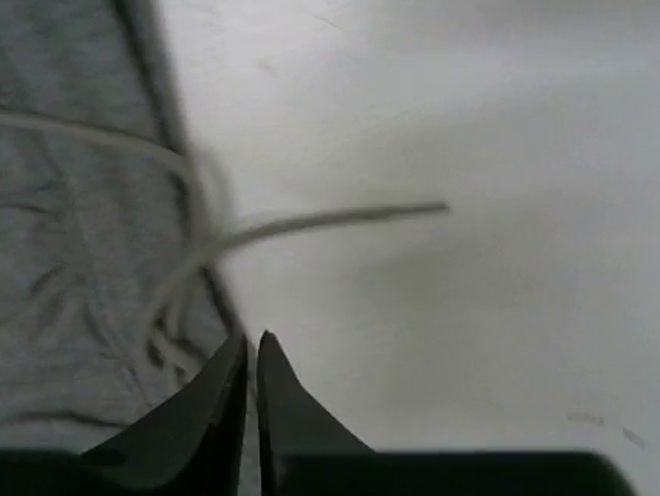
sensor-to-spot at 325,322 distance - 9.9 inches
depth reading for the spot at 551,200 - 8.9 inches
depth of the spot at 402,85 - 8.5 inches
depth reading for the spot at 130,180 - 9.2 inches
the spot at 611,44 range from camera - 8.1 inches
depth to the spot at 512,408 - 10.2 inches
